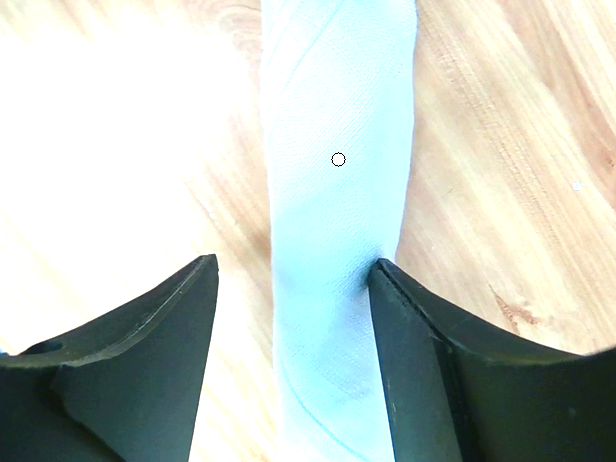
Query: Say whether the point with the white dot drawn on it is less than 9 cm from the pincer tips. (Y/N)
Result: Y.
